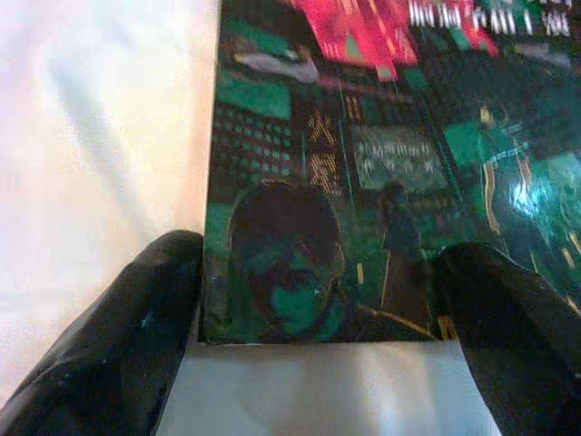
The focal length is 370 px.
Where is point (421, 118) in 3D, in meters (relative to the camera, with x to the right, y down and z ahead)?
(0.042, -0.033, 0.122)

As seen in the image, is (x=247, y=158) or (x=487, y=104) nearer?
(x=247, y=158)

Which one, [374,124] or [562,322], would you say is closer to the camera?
[562,322]

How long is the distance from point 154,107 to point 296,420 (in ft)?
0.33

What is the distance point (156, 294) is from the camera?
0.07 meters

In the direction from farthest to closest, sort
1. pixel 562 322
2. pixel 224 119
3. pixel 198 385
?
pixel 224 119 > pixel 198 385 > pixel 562 322

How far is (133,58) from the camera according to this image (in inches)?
4.92

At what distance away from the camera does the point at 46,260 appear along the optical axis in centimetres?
9.5

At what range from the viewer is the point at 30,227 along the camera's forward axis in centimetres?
9.8

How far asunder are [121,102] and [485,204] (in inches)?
4.67

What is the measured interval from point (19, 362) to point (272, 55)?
0.11 metres

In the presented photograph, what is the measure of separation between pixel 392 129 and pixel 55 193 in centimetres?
10.1

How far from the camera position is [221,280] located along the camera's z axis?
0.09m

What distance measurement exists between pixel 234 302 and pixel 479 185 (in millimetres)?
83

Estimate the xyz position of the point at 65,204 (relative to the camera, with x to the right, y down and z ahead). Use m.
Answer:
(-0.063, -0.004, 0.102)

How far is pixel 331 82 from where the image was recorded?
0.12m

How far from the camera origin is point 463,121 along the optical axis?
0.408 feet

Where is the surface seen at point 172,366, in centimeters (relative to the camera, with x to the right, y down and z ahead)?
(-2.5, 3.1, 7.8)

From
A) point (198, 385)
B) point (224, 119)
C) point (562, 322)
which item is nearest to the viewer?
point (562, 322)

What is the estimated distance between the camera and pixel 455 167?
11.7 cm

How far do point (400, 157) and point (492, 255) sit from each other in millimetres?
43

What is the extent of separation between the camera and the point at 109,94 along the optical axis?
0.12 meters

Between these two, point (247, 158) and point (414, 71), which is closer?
point (247, 158)
